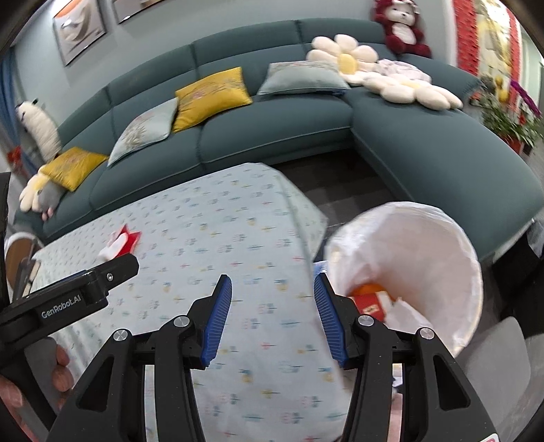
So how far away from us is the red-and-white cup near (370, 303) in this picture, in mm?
About 353 mm
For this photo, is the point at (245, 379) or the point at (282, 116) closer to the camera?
The point at (245, 379)
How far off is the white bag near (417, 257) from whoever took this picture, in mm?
About 336 mm
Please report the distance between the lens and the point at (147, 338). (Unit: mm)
About 68 mm
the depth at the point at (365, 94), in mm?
About 844 mm
